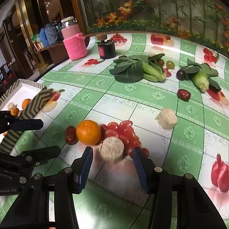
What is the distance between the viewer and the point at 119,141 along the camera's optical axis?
0.402ft

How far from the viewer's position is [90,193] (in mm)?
101

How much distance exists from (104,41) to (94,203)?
0.405 meters

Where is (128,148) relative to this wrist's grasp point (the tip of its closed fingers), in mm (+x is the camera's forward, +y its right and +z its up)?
(7, 19, 1)

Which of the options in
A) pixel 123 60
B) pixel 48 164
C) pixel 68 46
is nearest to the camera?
pixel 48 164

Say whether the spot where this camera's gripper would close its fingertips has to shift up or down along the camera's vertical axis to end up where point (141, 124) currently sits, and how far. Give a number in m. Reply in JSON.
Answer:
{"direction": "up", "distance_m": 0.030}

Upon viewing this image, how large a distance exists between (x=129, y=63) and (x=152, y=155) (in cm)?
19.7

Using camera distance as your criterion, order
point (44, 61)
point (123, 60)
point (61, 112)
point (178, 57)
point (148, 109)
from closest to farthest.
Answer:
point (148, 109) < point (61, 112) < point (123, 60) < point (178, 57) < point (44, 61)

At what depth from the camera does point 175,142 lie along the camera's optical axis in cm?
12.8

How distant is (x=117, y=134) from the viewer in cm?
14.8

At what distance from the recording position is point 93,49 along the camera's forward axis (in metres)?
0.438

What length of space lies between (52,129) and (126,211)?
17.1cm

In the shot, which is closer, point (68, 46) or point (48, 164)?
point (48, 164)

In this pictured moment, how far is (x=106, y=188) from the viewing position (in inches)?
4.11

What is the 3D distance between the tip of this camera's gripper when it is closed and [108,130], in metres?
0.036

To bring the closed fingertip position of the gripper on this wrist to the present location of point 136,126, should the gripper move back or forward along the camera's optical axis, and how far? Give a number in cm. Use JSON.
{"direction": "forward", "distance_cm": 2.6}

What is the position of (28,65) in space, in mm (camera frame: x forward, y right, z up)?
(2499, -2859, 1721)

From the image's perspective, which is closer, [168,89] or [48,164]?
[48,164]

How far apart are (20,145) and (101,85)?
0.217m

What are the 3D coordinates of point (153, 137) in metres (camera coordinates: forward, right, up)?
(0.139, 0.054, -0.030)

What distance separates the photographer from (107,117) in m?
0.171

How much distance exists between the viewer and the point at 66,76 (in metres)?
0.291

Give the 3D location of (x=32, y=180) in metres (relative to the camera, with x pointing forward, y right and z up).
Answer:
(0.052, -0.062, -0.049)

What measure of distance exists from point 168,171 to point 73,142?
0.432 feet

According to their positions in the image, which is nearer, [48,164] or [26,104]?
[48,164]

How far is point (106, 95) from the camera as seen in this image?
0.205m

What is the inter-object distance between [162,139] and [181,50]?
1.168 feet
